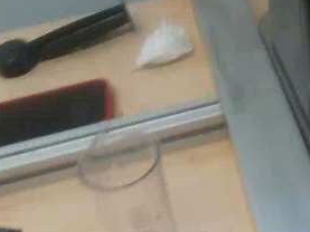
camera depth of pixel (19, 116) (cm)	66
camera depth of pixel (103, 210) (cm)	43
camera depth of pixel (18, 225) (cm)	57
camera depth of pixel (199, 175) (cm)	57
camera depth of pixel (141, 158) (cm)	45
